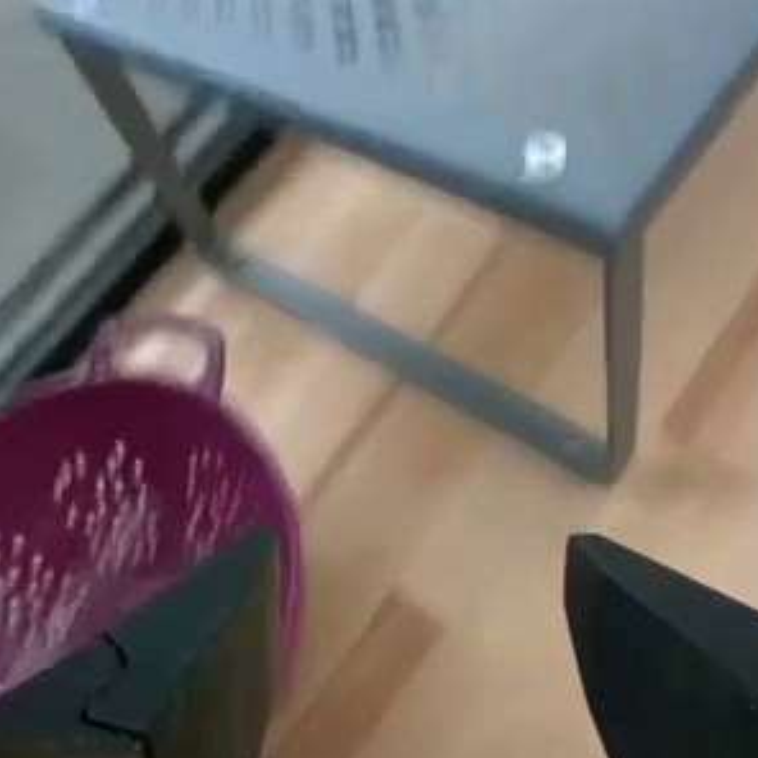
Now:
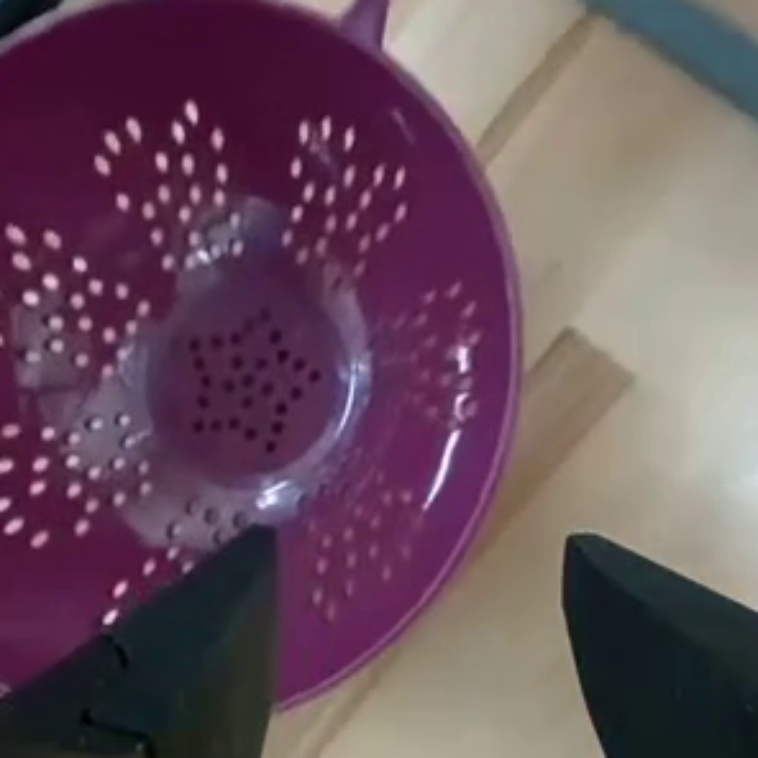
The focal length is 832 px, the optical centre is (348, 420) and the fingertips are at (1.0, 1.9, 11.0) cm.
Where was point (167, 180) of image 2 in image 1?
[104, 495]
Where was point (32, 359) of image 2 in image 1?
out of view
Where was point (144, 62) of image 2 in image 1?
[81, 419]
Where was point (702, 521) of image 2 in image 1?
[510, 733]
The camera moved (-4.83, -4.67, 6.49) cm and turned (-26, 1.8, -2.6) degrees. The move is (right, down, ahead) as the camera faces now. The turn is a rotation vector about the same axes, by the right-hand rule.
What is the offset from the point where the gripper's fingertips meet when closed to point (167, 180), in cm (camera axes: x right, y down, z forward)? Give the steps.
Same point in image 1: (104, 495)
Lens distortion: small
With the camera's turn undone = (104, 495) rotated by (26, -1.8, 2.6) degrees = (63, 89)
Parallax in x = 63 - 167 = -104 px
Pixels from centre = 63 - 348 = -285 px
Depth = (focal length * move right - pixels from centre * move ahead) / parallax = (832 * (-4.83) - (-285) * 6.49) / (-104) = (-4018.56 - (-1849.65)) / (-104) = -2168.91 / (-104) = 20.9 cm
Right of the camera = (x - centre x) * depth / focal length = (167 - 348) * 20.9 / 832 = -4.5 cm
Down from the camera = (y - centre y) * depth / focal length = (180 - 420) * 20.9 / 832 = -6.0 cm
Offset = (right, down, depth) - fingertips = (-4.5, -6.0, 20.9) - (1.0, 1.9, 11.0) = (-5.5, -7.9, 9.9) cm
Is that point where the fingertips would close? no
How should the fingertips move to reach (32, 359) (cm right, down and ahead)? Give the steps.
Same point in image 1: out of view, so can't triangulate
Depth by eye ~ 21.2 cm
Right of the camera = (x - centre x) * depth / focal length = (32 - 348) * 21.2 / 832 = -8.1 cm
Down from the camera = (y - centre y) * depth / focal length = (359 - 420) * 21.2 / 832 = -1.6 cm
Offset = (right, down, depth) - fingertips = (-8.1, -1.6, 21.2) - (1.0, 1.9, 11.0) = (-9.1, -3.5, 10.2) cm
Is that point where the fingertips would close? no
